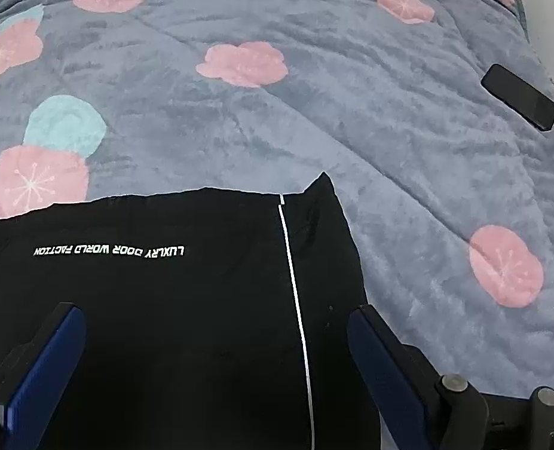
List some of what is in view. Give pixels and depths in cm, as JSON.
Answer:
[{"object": "folded garment", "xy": [149, 323], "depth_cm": 33.0}]

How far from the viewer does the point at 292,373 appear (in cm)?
32.3

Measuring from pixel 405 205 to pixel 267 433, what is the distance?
0.325 metres

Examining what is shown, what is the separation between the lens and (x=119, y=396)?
298mm

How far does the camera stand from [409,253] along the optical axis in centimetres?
44.4

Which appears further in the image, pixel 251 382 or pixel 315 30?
pixel 315 30

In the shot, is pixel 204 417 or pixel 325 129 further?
pixel 325 129

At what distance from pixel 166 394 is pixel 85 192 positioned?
0.996 feet

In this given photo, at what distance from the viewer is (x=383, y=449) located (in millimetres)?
336

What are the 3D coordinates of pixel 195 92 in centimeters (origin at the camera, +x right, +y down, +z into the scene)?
(-12.3, -20.7, 54.6)

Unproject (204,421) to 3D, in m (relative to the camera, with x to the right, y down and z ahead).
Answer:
(-0.061, 0.182, 0.303)

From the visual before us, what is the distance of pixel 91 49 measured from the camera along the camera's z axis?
0.601 metres

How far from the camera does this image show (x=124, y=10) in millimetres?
662

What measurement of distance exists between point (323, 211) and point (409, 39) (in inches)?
18.48

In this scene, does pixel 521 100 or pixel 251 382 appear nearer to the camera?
pixel 251 382

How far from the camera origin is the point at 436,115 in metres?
0.541

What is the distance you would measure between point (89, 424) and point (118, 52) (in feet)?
2.023

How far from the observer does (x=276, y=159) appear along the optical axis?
49.8 cm
